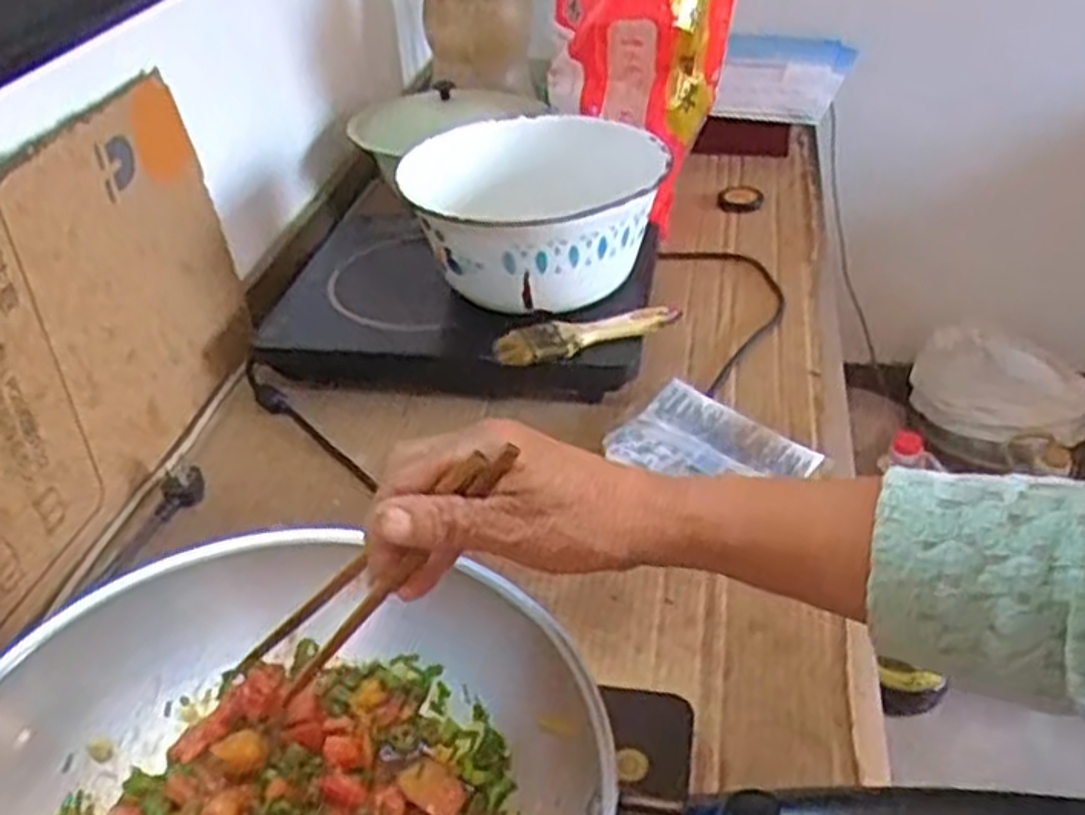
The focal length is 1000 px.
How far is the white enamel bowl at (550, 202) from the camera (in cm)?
97.5
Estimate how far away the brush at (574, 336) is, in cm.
88.6
